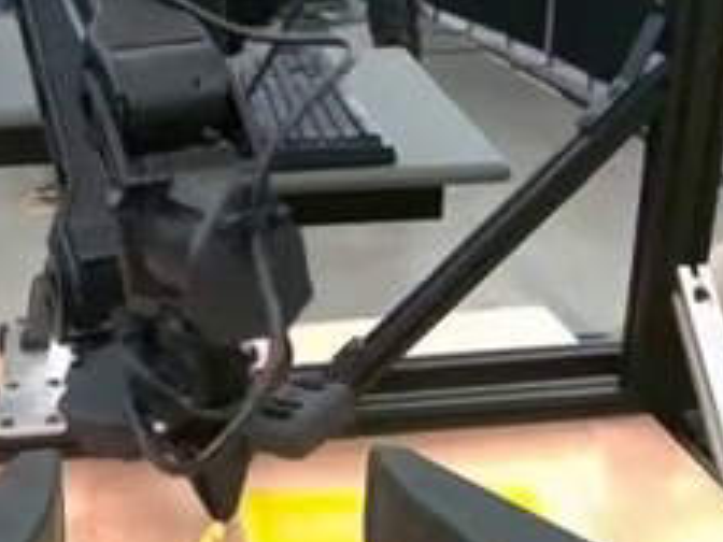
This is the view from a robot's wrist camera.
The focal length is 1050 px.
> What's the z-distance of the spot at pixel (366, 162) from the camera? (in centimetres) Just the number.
103.8
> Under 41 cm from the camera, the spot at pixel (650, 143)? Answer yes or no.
No.
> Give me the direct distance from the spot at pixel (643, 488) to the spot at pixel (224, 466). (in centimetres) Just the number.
26.3
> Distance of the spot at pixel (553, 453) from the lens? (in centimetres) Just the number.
70.6
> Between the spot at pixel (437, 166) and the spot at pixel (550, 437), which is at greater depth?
spot at pixel (437, 166)
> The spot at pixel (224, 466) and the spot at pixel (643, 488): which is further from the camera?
spot at pixel (643, 488)
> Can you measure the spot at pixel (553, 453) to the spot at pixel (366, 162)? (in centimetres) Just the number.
41.4
